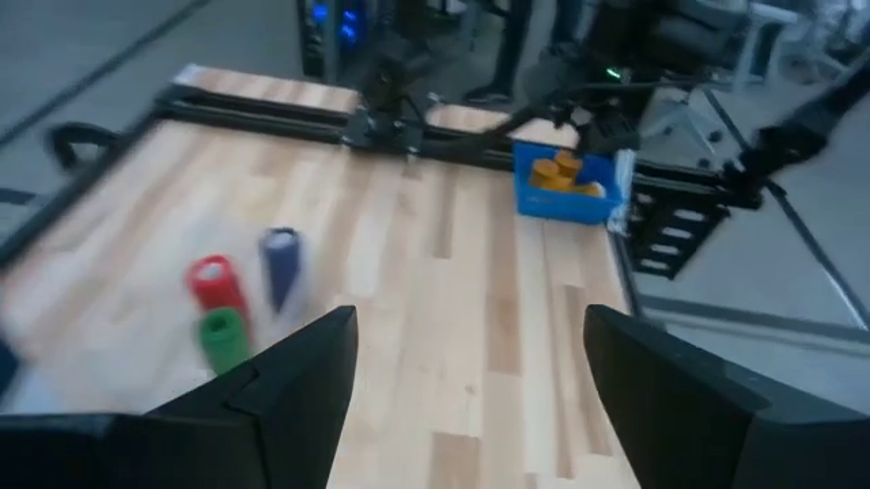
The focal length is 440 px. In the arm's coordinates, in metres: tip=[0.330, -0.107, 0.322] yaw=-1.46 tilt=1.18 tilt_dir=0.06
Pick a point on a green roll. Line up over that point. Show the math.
Green roll: pixel (224, 344)
Where the gripper would land: below the image
Error right in the image ≈ -0.155 m
Error up in the image ≈ 0.139 m
Image right, in the arm's axes = (cos(yaw), sin(yaw)) = (cos(-1.46), sin(-1.46)) = (0.111, -0.994)
Image up, in the arm's axes = (-sin(yaw), cos(yaw)) = (0.994, 0.111)
Move = error right · image right + error up · image up = -0.155 · (0.111, -0.994) + 0.139 · (0.994, 0.111) = (0.121, 0.169) m
Target = tip + move = (0.330, -0.107) + (0.121, 0.169) = (0.451, 0.062) m
Length of the move = √(0.121² + 0.169²) = 0.208 m
Lined up before the move (within 0.02 m)? 0.208 ≥ 0.02, so no
